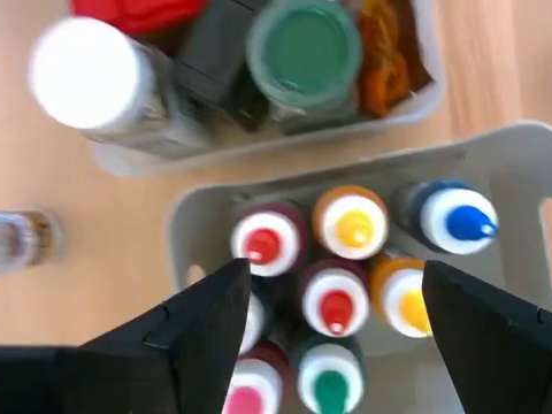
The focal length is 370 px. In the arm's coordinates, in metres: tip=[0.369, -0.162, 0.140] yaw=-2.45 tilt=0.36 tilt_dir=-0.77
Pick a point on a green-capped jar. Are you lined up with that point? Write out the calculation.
Green-capped jar: pixel (304, 47)
Going straight down, the gripper lands at: (330, 257)
Error right in the picture ≈ -0.010 m
Error up in the picture ≈ 0.084 m
Picture right, in the arm's axes = (cos(yaw), sin(yaw)) = (cos(-2.45), sin(-2.45)) = (-0.770, -0.638)
Picture up, in the arm's axes = (-sin(yaw), cos(yaw)) = (0.638, -0.770)
Move = error right · picture right + error up · picture up = -0.010 · (-0.770, -0.638) + 0.084 · (0.638, -0.770) = (0.061, -0.058) m
Goal = tip + move = (0.369, -0.162) + (0.061, -0.058) = (0.430, -0.220) m
Length of the move = √(0.061² + (-0.058)²) = 0.084 m
Lined up (within 0.02 m)? 0.084 ≥ 0.02, so no
